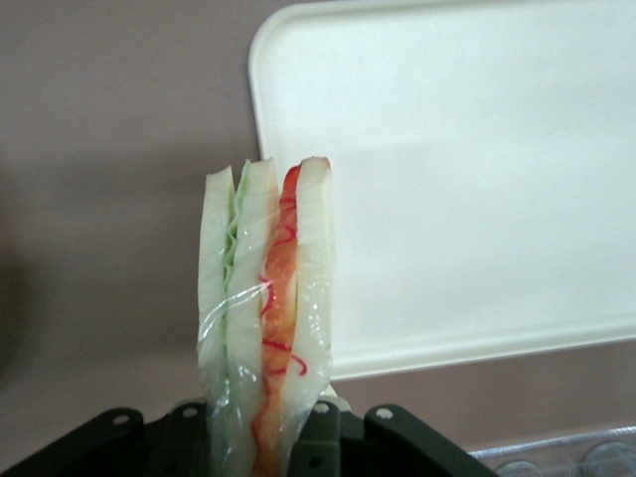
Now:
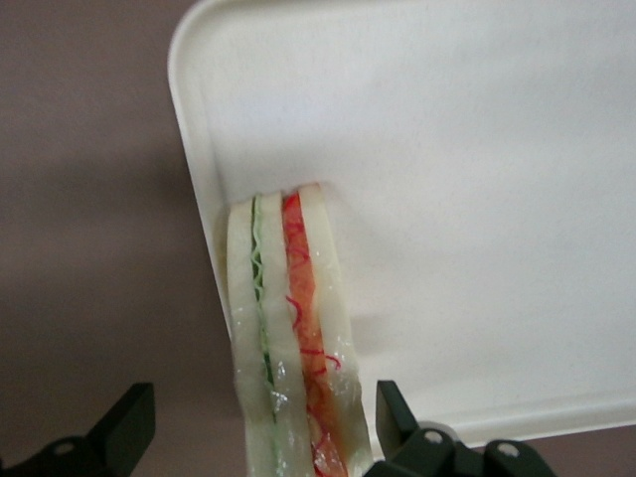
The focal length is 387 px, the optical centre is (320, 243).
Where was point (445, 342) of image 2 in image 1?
[440, 283]
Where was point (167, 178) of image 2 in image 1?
[235, 146]
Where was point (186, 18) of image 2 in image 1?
[260, 25]
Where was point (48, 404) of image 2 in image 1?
[125, 328]
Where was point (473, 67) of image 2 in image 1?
[469, 70]
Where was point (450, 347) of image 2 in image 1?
[444, 287]
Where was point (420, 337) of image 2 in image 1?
[421, 278]
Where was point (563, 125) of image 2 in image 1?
[533, 116]
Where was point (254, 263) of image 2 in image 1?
moved
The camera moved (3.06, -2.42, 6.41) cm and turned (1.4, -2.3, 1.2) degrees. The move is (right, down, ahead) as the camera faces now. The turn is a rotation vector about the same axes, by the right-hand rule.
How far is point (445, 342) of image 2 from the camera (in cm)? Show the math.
In image 1: (440, 283)
Lens distortion: small
Without the rotation = (440, 283) rotated by (-1.4, 2.3, -1.2) degrees = (459, 290)
Disparity in y = 290 - 342 = -52 px
Pixels from centre = 290 - 243 = 47 px
Depth = (focal length * move down - pixels from centre * move ahead) / disparity = (387 * (-2.42) - 47 * 6.41) / (-52) = (-936.54 - 301.27) / (-52) = -1237.81 / (-52) = 23.8 cm
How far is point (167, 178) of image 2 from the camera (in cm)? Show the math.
In image 1: (235, 146)
Lens distortion: small
Without the rotation = (235, 146) rotated by (-1.4, 2.3, -1.2) degrees = (250, 158)
Disparity in x = 250 - 167 = 83 px
Pixels from centre = 250 - 320 = -70 px
Depth = (focal length * move right - pixels from centre * move ahead) / disparity = (387 * 3.06 - (-70) * 6.41) / 83 = (1184.22 - (-448.7)) / 83 = 1632.92 / 83 = 19.7 cm
